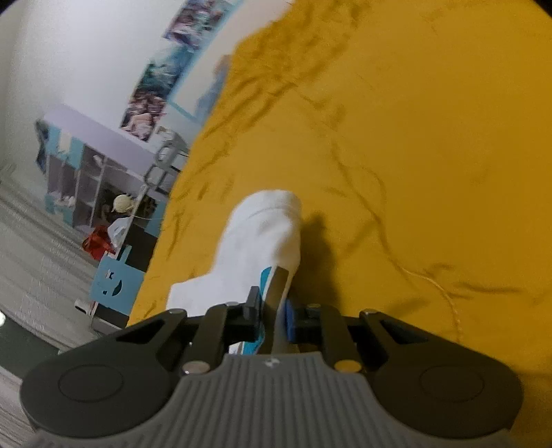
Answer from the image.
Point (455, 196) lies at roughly 10.8 cm from the camera.
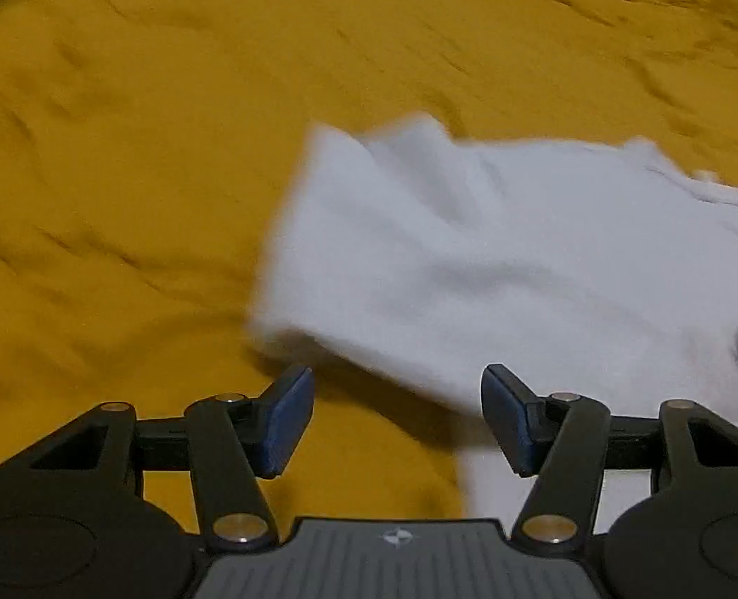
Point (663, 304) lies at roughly 32.7 cm from the camera.
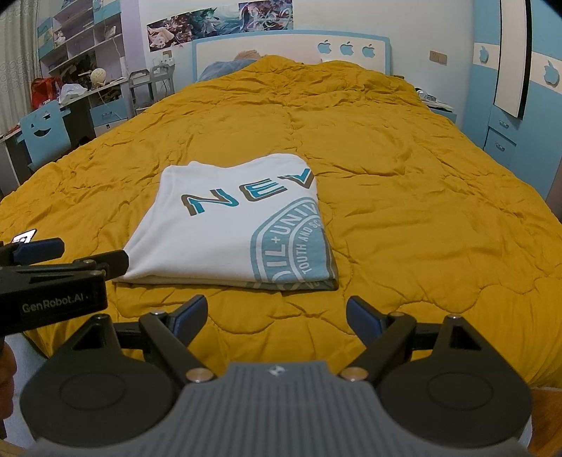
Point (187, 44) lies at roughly 169.4 cm from the camera.
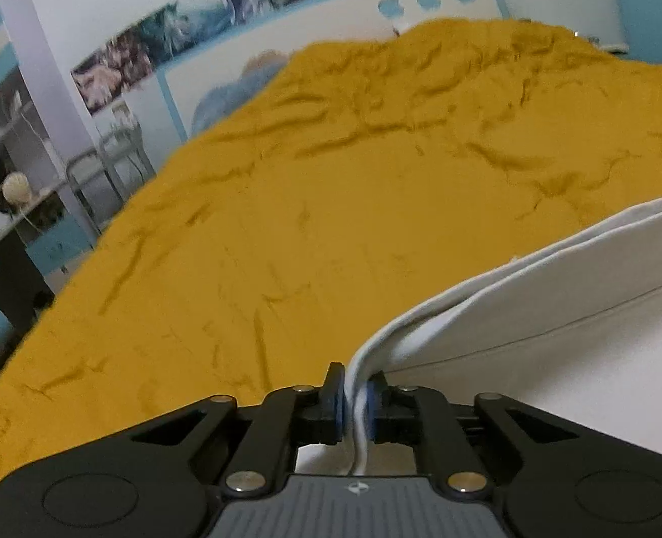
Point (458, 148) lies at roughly 46.1 cm from the camera.
